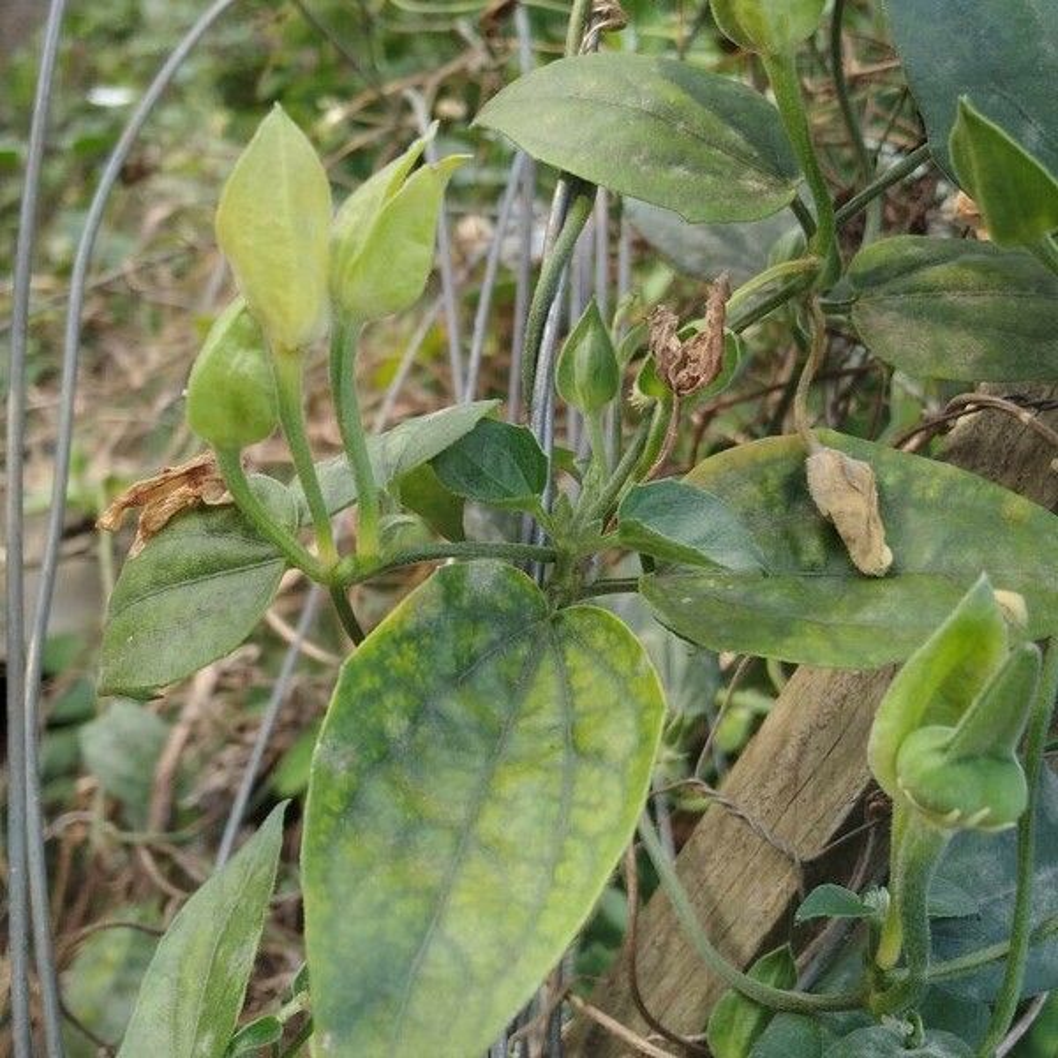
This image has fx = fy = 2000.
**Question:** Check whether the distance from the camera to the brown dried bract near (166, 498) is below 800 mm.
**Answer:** yes

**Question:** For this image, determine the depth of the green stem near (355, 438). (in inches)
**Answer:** 12.9

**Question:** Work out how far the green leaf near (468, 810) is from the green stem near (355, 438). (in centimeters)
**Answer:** 6.3

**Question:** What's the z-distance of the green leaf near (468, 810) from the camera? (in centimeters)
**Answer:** 31.7

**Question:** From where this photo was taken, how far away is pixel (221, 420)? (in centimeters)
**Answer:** 31.8

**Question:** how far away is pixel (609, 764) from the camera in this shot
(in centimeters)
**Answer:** 32.0

